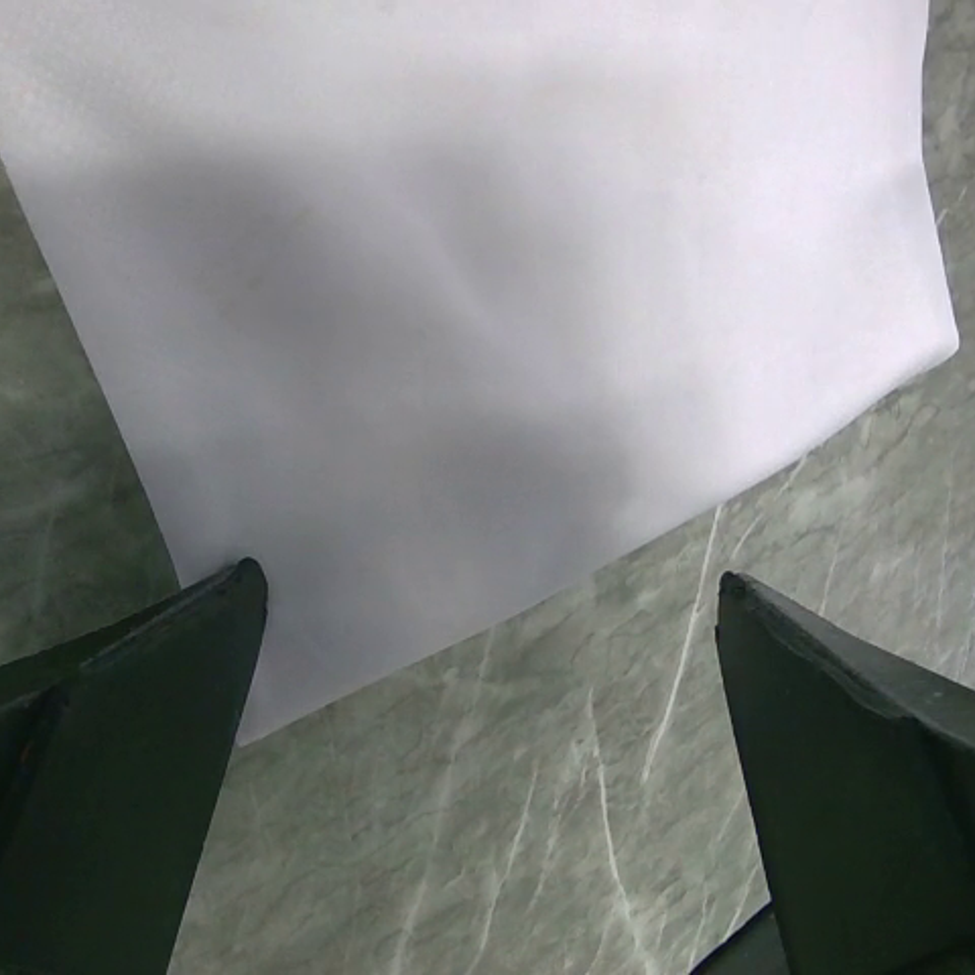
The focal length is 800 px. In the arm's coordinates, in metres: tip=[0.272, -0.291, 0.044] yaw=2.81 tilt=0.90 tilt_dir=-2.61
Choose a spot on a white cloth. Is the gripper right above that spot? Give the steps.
White cloth: pixel (453, 293)
Going straight down, the gripper lands at: (396, 544)
Gap right in the picture ≈ 0.014 m
Gap up in the picture ≈ 0.054 m
Picture right, in the arm's axes = (cos(yaw), sin(yaw)) = (cos(2.81), sin(2.81)) = (-0.946, 0.326)
Picture up, in the arm's axes = (-sin(yaw), cos(yaw)) = (-0.326, -0.946)
Move = gap right × picture right + gap up × picture up = 0.014 × (-0.946, 0.326) + 0.054 × (-0.326, -0.946) = (-0.031, -0.047) m
Goal = tip + move = (0.272, -0.291) + (-0.031, -0.047) = (0.241, -0.338) m
Length of the move = √((-0.031)² + (-0.047)²) = 0.056 m
Lined up (within 0.02 m)? 0.056 ≥ 0.02, so no
